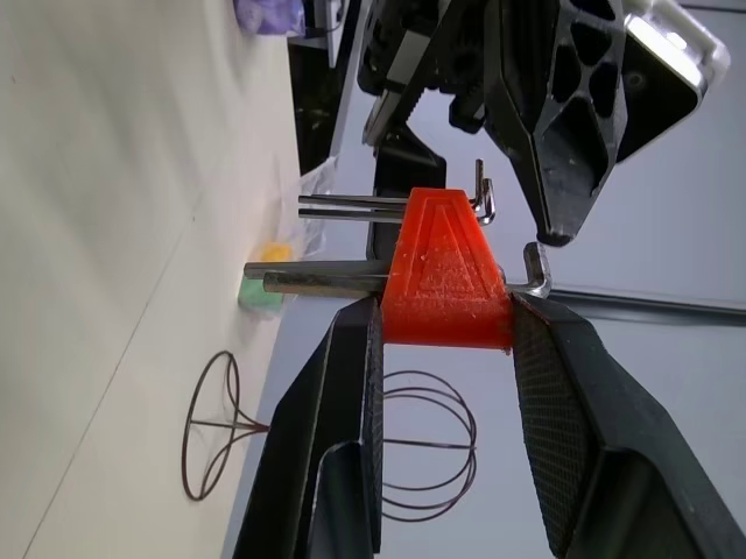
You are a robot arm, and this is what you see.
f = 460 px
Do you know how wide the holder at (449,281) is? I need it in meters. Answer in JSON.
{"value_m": 0.024}
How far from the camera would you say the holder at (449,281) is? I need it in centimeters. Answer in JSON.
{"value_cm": 10.0}
